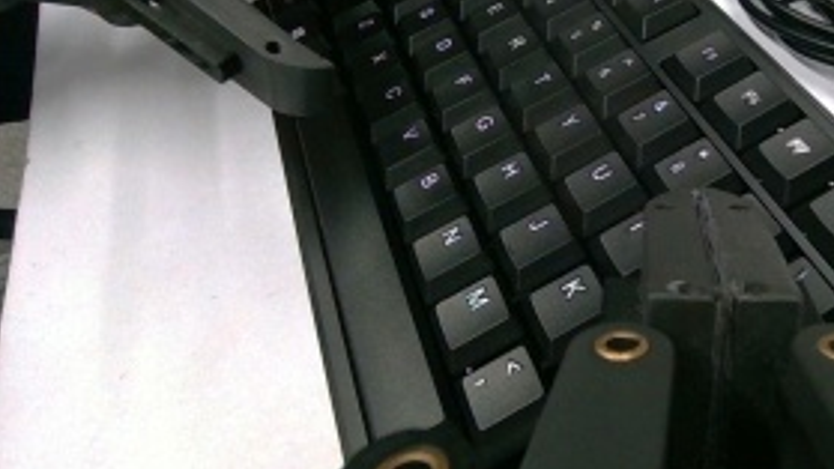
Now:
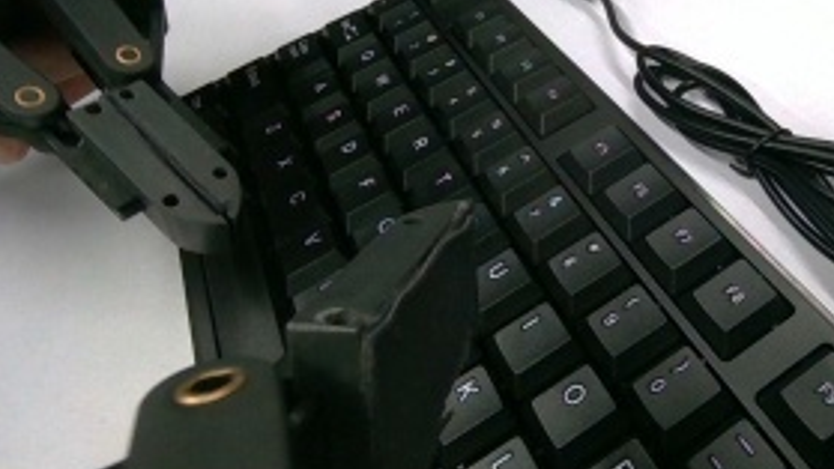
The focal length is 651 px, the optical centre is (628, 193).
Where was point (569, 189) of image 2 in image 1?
[673, 94]
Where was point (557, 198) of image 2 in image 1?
[662, 103]
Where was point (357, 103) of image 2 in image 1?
[449, 1]
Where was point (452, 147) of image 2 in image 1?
[549, 49]
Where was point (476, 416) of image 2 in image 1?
[583, 315]
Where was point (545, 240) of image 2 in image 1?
[650, 144]
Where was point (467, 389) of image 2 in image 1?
[573, 288]
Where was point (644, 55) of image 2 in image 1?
out of view
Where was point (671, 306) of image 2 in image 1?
[782, 216]
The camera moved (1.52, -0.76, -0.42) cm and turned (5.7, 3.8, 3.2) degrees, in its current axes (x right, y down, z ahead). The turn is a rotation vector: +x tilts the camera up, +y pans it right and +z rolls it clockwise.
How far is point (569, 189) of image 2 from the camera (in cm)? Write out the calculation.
Same point in image 1: (673, 94)
Lens distortion: small
Without the rotation = (673, 94) rotated by (-5.7, -3.8, -3.2) degrees = (626, 158)
Shift in x = 626 − 569 = 57 px
Pixels from centre = 626 − 628 = -2 px
Depth = (focal length × move right − pixels from centre × move ahead) / shift = (651 × 1.52 − (-2) × (-0.42)) / 57 = (989.52 − 0.84) / 57 = 988.68 / 57 = 17.3 cm
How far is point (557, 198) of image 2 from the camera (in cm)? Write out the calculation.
Same point in image 1: (662, 103)
Lens distortion: small
Without the rotation = (662, 103) rotated by (-5.7, -3.8, -3.2) degrees = (615, 168)
Shift in x = 615 − 557 = 58 px
Pixels from centre = 615 − 628 = -13 px
Depth = (focal length × move right − pixels from centre × move ahead) / shift = (651 × 1.52 − (-13) × (-0.42)) / 58 = (989.52 − 5.46) / 58 = 984.06 / 58 = 17.0 cm
